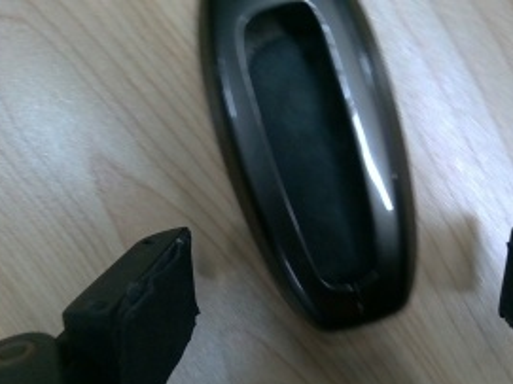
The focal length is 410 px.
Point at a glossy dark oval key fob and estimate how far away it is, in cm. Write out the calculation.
Location: (294, 70)
Endpoints: (229, 175), (400, 134)
Size in the image = √((400 − 229)² + (175 − 134)²) = 176 px
True size ≈ 4.0 cm
Distance = focal length × true size ÷ size in the image = 410 × 4.0 ÷ 176 = 9.3 cm
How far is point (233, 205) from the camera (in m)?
0.11
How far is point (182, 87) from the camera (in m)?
0.11
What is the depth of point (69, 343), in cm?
6.2
